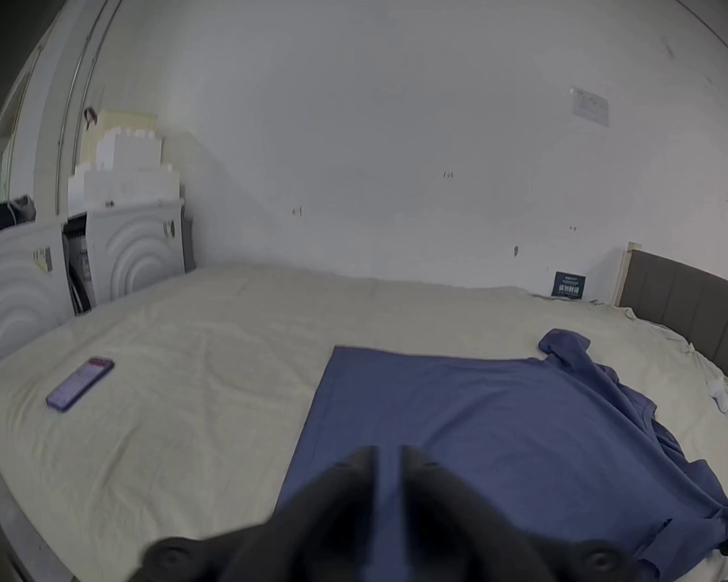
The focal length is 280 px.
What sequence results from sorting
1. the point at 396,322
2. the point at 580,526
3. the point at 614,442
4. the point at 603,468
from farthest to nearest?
the point at 396,322 > the point at 614,442 > the point at 603,468 > the point at 580,526

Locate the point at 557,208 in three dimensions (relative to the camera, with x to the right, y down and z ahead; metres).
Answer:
(0.840, -0.391, 1.032)

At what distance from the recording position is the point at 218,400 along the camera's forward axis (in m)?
0.366

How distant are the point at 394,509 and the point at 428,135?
1231 millimetres

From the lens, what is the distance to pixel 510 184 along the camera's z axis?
1.051 metres

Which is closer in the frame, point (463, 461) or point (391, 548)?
point (391, 548)

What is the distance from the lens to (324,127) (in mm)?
1119

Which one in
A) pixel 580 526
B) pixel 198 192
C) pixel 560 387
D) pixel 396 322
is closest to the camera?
pixel 580 526

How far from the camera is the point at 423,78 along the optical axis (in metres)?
0.991

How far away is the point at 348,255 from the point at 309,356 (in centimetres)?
79.3

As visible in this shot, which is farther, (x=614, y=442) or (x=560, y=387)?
(x=560, y=387)

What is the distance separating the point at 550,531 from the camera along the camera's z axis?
0.171 metres

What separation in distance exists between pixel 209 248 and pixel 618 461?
66.32 inches

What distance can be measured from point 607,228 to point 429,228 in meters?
0.884

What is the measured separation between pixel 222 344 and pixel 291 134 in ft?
3.358

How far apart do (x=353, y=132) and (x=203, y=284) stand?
850 mm

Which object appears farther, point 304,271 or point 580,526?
point 304,271

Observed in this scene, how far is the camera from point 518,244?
110.7cm

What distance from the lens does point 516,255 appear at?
3.677 feet

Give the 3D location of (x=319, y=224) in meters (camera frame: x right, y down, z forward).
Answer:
(-0.197, -0.297, 1.234)

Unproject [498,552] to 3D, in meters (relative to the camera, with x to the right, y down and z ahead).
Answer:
(0.029, 0.057, 0.039)

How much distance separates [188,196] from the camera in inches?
51.24

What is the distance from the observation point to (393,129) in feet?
3.533
